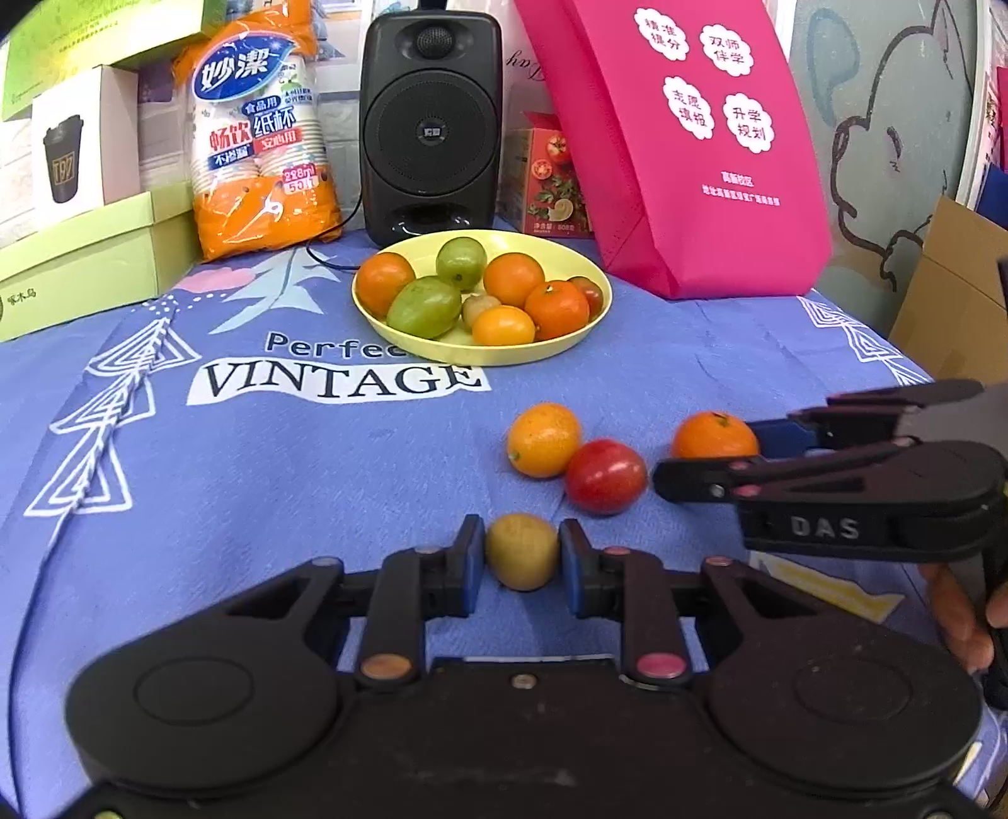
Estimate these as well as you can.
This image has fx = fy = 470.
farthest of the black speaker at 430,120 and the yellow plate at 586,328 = black speaker
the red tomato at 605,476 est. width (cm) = 3.1
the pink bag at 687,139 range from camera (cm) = 35.1
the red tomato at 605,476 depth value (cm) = 17.5
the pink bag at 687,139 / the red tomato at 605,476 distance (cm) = 34.5
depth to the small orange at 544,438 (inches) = 7.5
